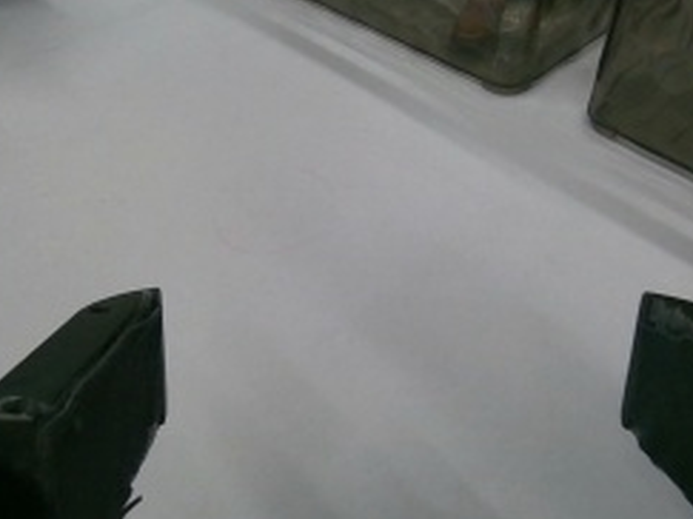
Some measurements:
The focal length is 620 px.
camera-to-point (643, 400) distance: 9.3cm.
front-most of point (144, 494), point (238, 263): Point (144, 494).
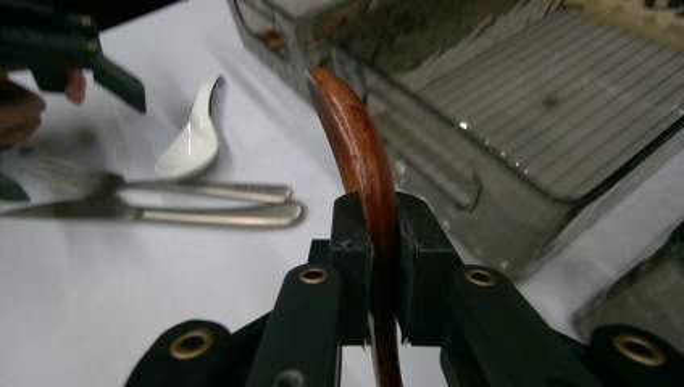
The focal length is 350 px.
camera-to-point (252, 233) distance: 21.8cm.
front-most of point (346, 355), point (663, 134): Point (663, 134).
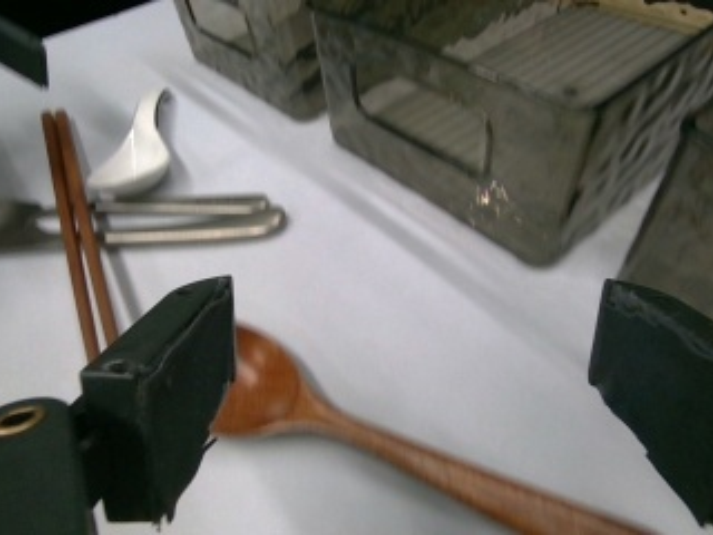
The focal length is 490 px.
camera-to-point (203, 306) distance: 8.1cm.
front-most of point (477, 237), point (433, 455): Point (433, 455).
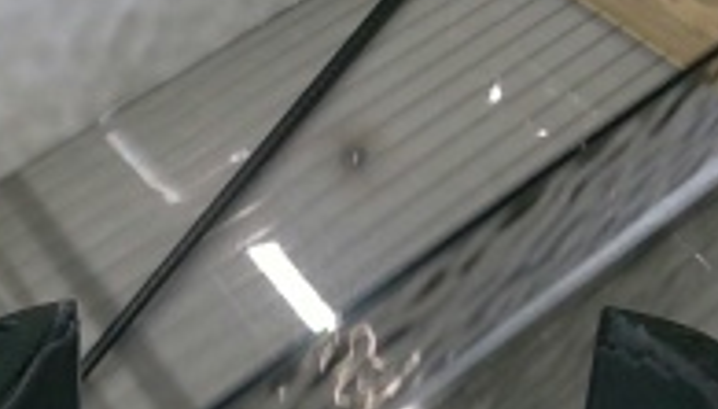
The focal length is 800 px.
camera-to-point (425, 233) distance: 25.9cm.
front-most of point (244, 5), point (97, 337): Point (97, 337).
